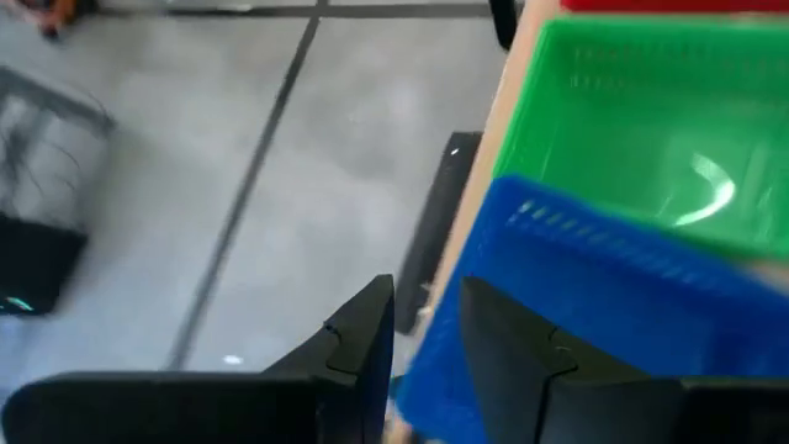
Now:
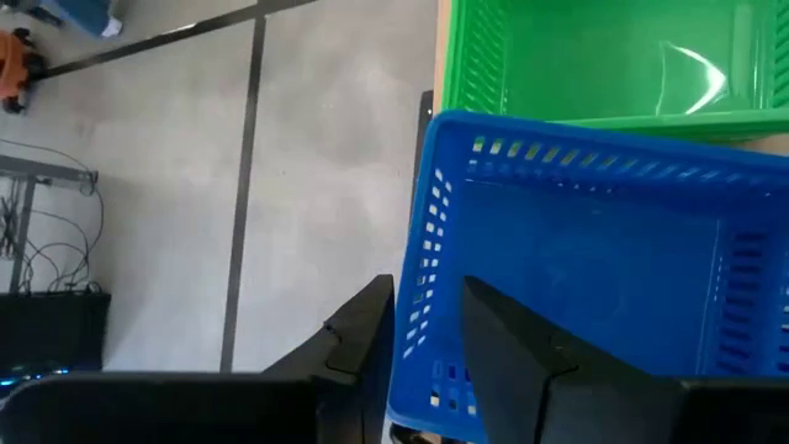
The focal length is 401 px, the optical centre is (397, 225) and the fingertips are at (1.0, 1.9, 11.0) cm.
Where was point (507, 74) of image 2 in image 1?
[553, 146]
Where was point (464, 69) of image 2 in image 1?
[521, 136]
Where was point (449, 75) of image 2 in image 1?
[508, 138]
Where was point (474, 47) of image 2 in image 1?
[532, 119]
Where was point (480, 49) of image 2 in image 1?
[537, 122]
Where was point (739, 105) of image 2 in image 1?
[740, 226]
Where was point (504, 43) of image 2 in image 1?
[556, 120]
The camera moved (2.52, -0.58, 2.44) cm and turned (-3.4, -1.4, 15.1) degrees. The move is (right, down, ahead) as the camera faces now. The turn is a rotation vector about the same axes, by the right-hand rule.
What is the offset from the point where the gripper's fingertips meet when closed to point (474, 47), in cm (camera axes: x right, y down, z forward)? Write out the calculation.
Match in image 1: (532, 119)
Lens distortion: small
Without the rotation = (532, 119) rotated by (3.4, 1.4, -15.1) degrees = (509, 58)
Parallax in x = 509 - 474 = 35 px
Pixels from centre = 509 - 397 = 112 px
Depth = (focal length * move right - pixels from centre * move ahead) / parallax = (401 * 2.52 - 112 * 2.44) / 35 = (1010.52 - 273.28) / 35 = 737.24 / 35 = 21.1 cm
Right of the camera = (x - centre x) * depth / focal length = (474 - 397) * 21.1 / 401 = 4.1 cm
Down from the camera = (y - centre y) * depth / focal length = (47 - 225) * 21.1 / 401 = -9.4 cm
Offset = (right, down, depth) - fingertips = (4.1, -9.4, 21.1) - (1.0, 1.9, 11.0) = (3.1, -11.3, 10.1) cm
If I closed now, would that point be between the fingertips? no
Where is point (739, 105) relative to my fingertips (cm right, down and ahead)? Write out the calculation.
Match in image 1: (740, 226)
Lens distortion: small
Without the rotation = (740, 226) rotated by (3.4, 1.4, -15.1) degrees = (745, 109)
Parallax in x = 745 - 739 = 6 px, too small to triangulate
Estimated depth ~ 20.3 cm
Right of the camera ~ 17.6 cm
Down from the camera ~ -6.2 cm
Offset = (right, down, depth) - fingertips = (17.6, -6.2, 20.3) - (1.0, 1.9, 11.0) = (16.6, -8.1, 9.3) cm
If I closed now, would that point be between the fingertips? no
